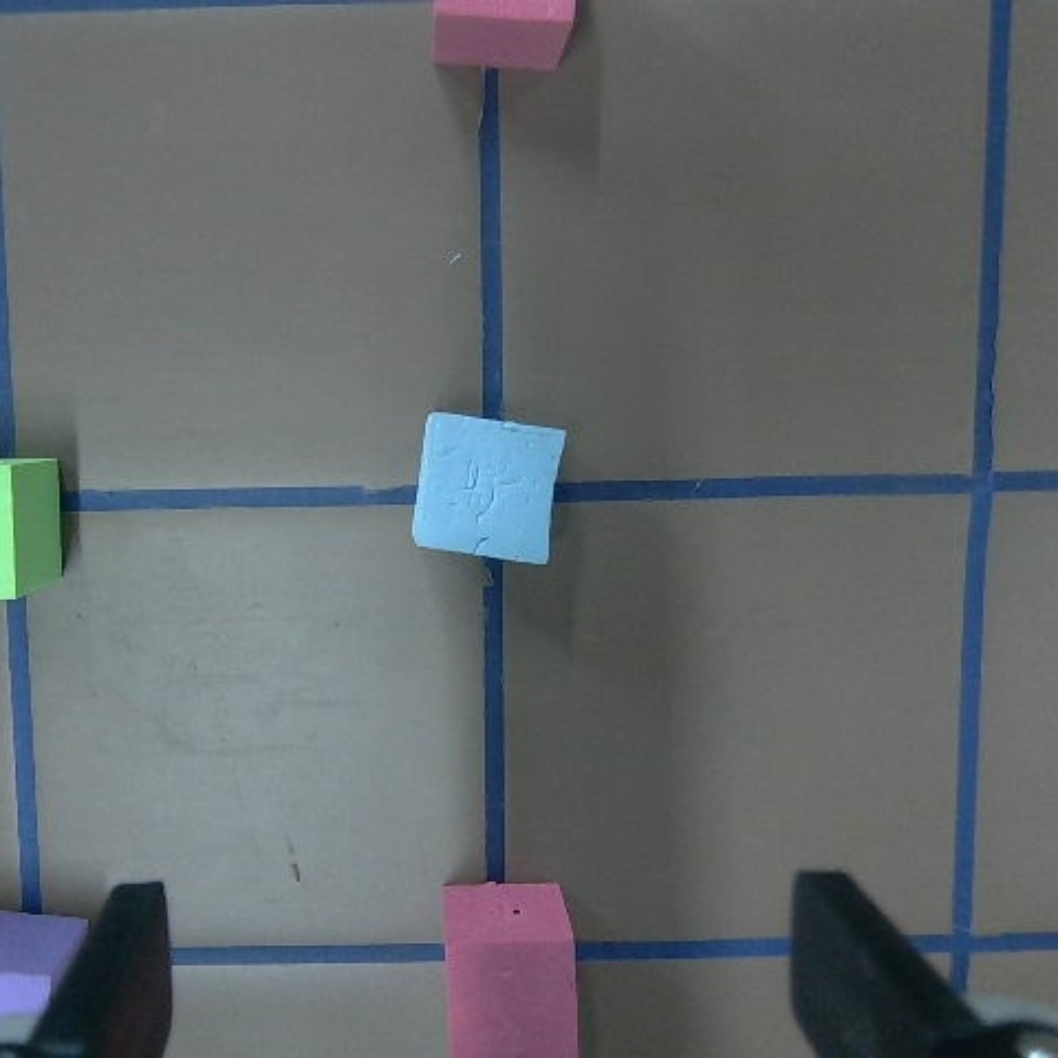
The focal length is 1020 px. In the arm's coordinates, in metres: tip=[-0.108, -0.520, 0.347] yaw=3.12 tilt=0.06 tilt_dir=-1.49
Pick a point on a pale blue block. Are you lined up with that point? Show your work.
Pale blue block: at (488, 474)
Where the gripper would land: (429, 609)
Offset right in the image: about 0.026 m
Offset up in the image: about 0.067 m
Image right, in the arm's axes = (cos(yaw), sin(yaw)) = (cos(3.12), sin(3.12)) = (-1.000, 0.022)
Image up, in the arm's axes = (-sin(yaw), cos(yaw)) = (-0.022, -1.000)
Move = offset right * image right + offset up * image up = 0.026 * (-1.000, 0.022) + 0.067 * (-0.022, -1.000) = (-0.027, -0.066) m
Target = tip + move = (-0.108, -0.520) + (-0.027, -0.066) = (-0.135, -0.586) m
Distance to move = sqrt((-0.027)^2 + (-0.066)^2) = 0.071 m
Lined up (within 0.02 m)? 0.071 >= 0.02, so no
